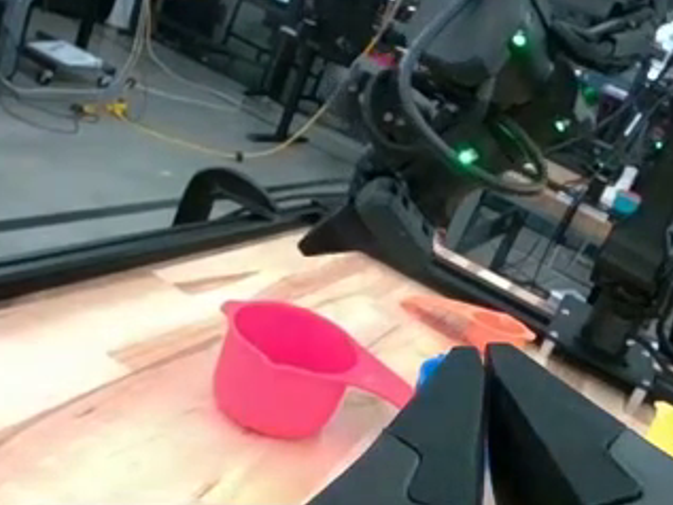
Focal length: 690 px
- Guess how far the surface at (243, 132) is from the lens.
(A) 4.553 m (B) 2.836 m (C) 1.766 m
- A
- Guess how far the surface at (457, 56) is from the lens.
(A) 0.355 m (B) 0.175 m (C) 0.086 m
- A
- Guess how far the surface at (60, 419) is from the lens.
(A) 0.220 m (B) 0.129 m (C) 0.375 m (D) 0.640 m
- C
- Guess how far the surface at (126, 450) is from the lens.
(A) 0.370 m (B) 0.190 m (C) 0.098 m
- A
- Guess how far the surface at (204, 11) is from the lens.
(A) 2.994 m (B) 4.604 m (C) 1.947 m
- B
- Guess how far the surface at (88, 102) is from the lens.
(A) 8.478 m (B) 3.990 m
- B
